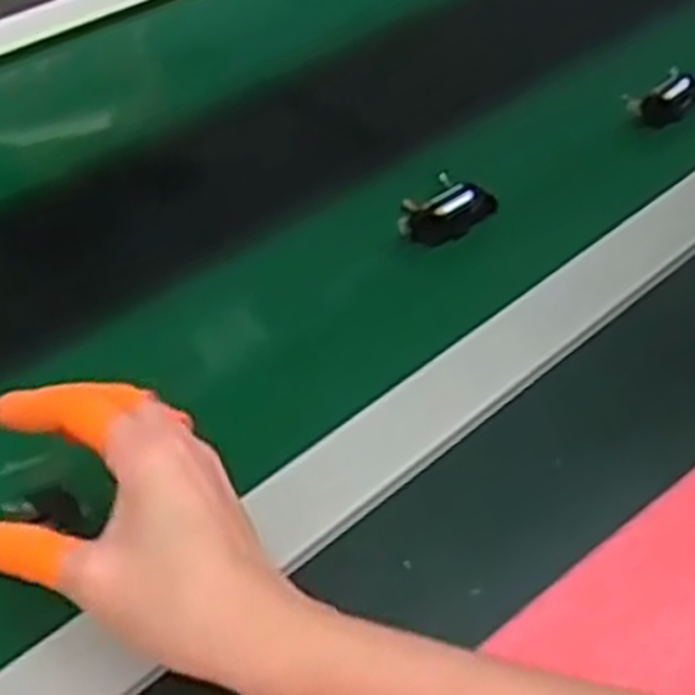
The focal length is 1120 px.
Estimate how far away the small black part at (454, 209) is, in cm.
64.2
